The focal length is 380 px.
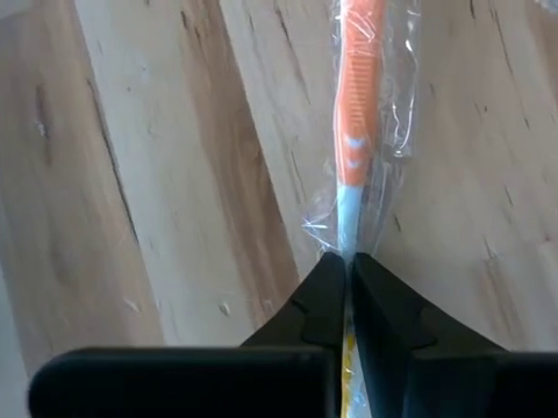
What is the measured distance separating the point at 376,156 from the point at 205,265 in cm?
5.5

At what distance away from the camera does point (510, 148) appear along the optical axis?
0.10 m

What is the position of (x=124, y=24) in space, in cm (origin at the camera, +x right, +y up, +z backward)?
(-4.3, 5.2, -11.0)

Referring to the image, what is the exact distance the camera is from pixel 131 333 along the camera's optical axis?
0.11m

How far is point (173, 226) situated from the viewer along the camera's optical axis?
0.11m

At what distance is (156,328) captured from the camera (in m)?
0.11

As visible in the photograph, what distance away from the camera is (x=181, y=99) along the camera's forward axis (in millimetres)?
107

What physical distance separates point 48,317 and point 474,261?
0.12 m

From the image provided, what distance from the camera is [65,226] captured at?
110 millimetres

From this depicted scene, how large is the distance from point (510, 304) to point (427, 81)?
2.54 inches

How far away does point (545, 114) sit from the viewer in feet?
0.31

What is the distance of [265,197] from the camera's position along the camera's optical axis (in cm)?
10.3

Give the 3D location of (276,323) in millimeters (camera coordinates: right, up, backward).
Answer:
(0, -20, -67)

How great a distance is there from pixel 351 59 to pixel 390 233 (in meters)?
0.05
